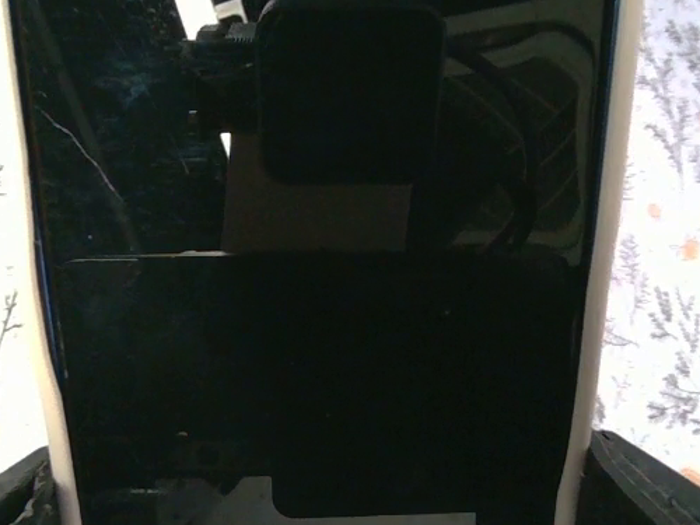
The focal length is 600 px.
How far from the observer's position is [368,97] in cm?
7.0

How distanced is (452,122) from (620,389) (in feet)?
1.085

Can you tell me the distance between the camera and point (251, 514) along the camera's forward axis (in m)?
0.080

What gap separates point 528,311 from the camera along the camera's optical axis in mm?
77

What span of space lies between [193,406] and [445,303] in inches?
1.36

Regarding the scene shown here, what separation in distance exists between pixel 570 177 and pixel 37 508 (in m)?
0.082

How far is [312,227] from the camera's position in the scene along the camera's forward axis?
0.072 metres

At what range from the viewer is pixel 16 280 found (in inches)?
8.16

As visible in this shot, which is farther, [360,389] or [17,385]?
[17,385]

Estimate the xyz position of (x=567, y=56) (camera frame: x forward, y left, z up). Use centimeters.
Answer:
(7.1, -2.5, 2.4)

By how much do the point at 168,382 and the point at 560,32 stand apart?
63mm

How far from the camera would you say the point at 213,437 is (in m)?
0.077

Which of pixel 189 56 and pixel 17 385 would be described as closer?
pixel 189 56

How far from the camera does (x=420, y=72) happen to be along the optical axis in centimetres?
7.0

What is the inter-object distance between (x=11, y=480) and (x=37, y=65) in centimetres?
5.3

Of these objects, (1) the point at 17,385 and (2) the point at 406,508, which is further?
(1) the point at 17,385

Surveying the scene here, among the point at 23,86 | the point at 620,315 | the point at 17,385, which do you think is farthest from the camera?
the point at 620,315

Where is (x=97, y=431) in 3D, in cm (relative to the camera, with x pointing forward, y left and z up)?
(7.6, 3.3, -2.2)

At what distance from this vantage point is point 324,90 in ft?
0.228

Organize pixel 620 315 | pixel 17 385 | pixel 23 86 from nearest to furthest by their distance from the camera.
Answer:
pixel 23 86 < pixel 17 385 < pixel 620 315

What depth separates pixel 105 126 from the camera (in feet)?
0.223

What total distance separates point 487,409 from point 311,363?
0.024 m

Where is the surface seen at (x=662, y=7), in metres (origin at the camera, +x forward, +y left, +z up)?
(0.409, -0.207, 0.169)
